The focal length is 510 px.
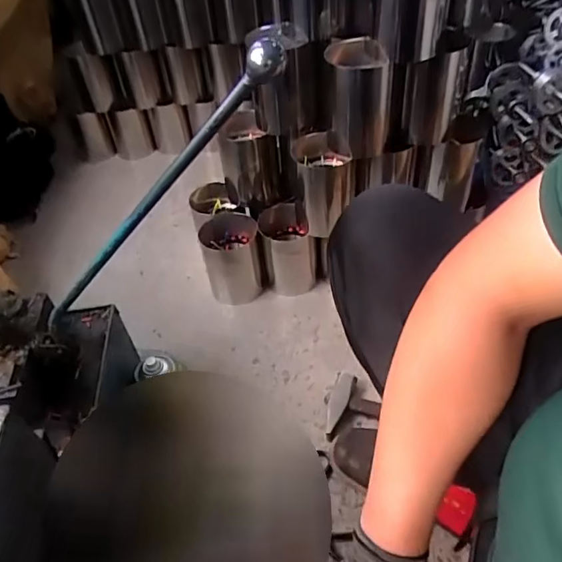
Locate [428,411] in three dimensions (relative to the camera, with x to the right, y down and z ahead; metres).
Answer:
(0.119, 0.105, 0.414)

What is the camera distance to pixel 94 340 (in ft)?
2.460

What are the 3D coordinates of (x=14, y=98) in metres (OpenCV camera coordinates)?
(-0.884, -0.606, 1.696)

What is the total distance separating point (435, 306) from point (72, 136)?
1383 mm

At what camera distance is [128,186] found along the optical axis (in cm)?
155.8

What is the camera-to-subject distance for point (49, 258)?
4.535ft

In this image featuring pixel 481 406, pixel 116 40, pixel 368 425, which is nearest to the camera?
pixel 481 406

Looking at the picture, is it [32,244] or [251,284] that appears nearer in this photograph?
[251,284]

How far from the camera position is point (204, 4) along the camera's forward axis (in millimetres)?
1260

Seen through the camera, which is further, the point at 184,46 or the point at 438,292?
the point at 184,46

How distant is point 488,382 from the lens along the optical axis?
1.333 ft

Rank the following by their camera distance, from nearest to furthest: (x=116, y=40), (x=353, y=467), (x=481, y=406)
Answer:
1. (x=481, y=406)
2. (x=353, y=467)
3. (x=116, y=40)

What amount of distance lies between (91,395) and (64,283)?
29.94 inches

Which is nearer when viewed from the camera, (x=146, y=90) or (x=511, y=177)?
(x=511, y=177)

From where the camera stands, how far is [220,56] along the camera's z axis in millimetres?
1388

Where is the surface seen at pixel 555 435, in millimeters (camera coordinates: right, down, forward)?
(179, 101, 335)

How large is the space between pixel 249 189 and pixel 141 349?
1.452ft

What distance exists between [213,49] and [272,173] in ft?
1.523

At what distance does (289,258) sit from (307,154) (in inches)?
8.13

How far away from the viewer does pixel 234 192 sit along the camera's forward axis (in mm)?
1194

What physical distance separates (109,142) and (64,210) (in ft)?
0.785

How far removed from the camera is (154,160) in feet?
5.093

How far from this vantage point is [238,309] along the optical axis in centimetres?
108.5
